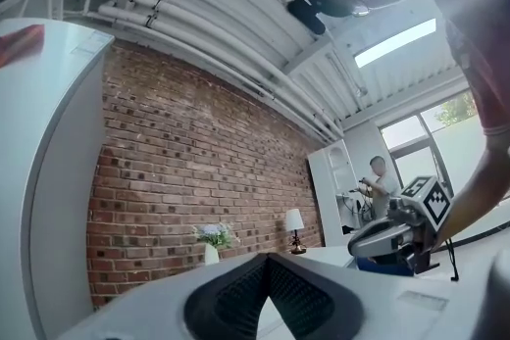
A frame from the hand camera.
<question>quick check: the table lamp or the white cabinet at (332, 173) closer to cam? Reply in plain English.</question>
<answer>The nearer one is the table lamp.</answer>
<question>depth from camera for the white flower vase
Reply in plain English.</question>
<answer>The depth is 0.679 metres.</answer>
